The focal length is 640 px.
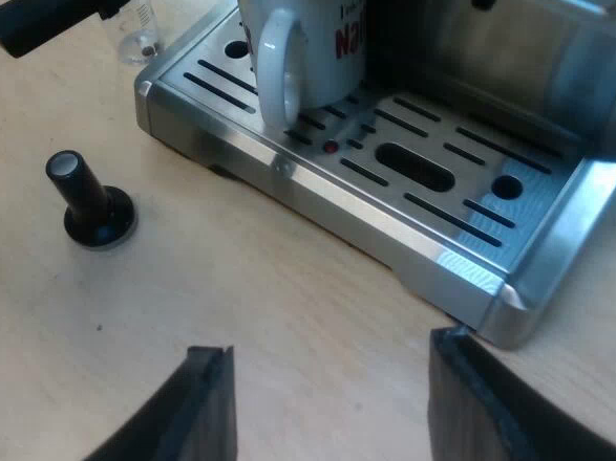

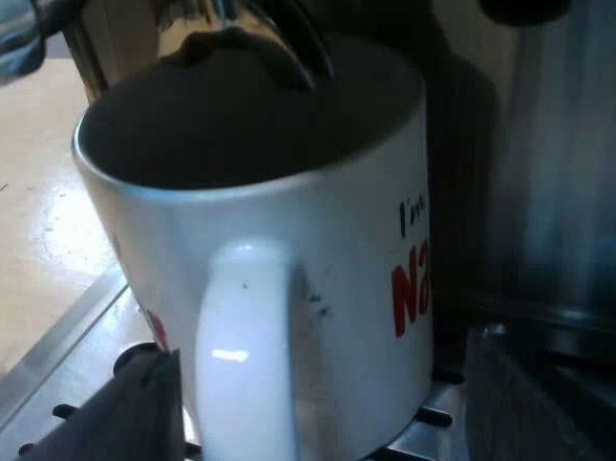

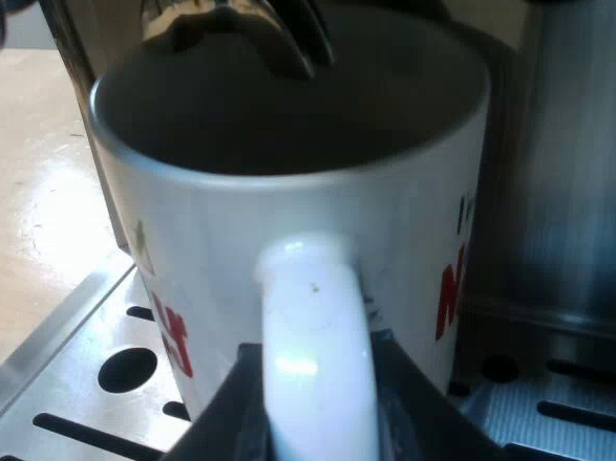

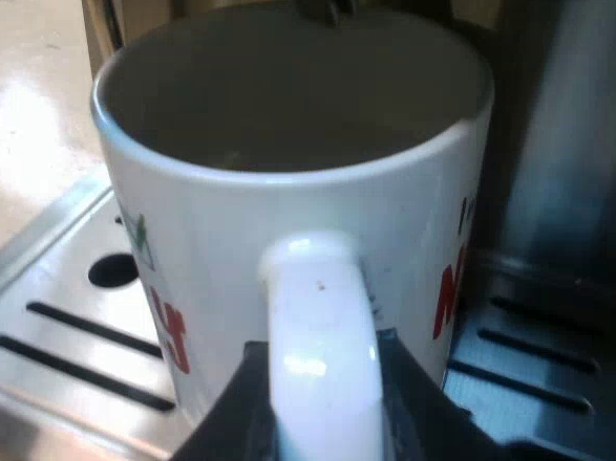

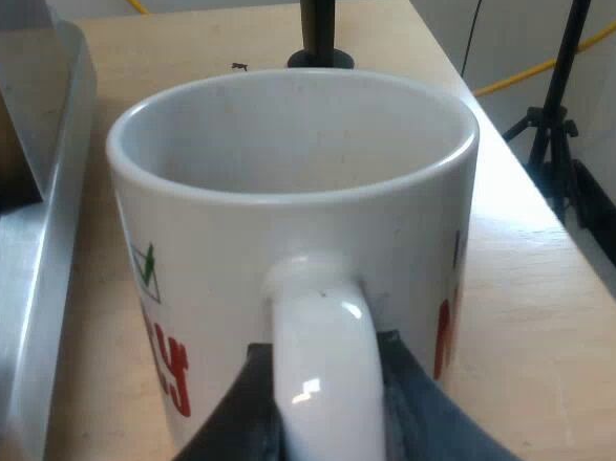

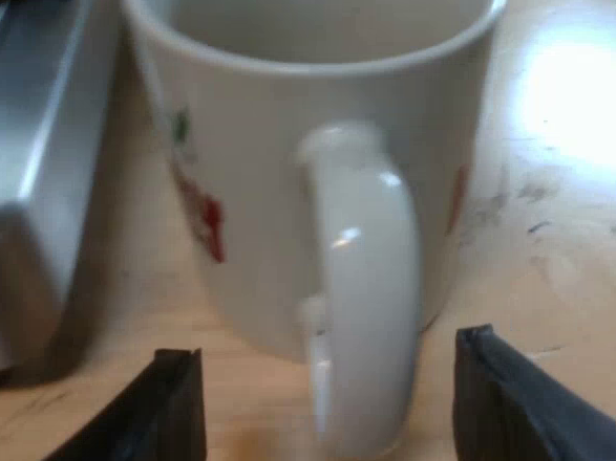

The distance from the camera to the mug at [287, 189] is 13 centimeters.
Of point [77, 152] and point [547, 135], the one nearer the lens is point [77, 152].
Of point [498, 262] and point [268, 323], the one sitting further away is point [498, 262].
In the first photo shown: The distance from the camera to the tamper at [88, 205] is 44 centimeters.
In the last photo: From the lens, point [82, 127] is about 20 centimeters away.
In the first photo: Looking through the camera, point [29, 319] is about 43 centimeters away.
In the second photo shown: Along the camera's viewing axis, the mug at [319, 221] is 13 centimeters out.
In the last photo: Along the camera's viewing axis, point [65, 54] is 20 centimeters out.
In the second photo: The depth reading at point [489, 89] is 17 centimeters.
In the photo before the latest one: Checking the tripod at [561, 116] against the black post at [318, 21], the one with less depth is the black post.
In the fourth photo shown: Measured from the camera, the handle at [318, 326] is 10 centimeters away.
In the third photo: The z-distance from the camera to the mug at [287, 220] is 11 centimeters.
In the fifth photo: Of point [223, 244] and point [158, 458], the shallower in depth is point [223, 244].
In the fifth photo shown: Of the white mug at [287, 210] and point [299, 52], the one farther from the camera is point [299, 52].
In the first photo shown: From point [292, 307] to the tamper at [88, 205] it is 15 centimeters.
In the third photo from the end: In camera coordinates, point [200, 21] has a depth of 16 centimeters.
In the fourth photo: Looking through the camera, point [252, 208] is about 11 centimeters away.
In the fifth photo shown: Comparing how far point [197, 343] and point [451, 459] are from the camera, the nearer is point [451, 459].
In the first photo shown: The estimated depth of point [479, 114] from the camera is 42 centimeters.
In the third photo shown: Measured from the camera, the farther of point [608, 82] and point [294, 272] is point [608, 82].
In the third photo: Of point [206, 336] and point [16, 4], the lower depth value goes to point [16, 4].
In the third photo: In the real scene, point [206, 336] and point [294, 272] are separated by 4 centimeters, point to point.
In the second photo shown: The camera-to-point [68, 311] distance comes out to 25 centimeters.
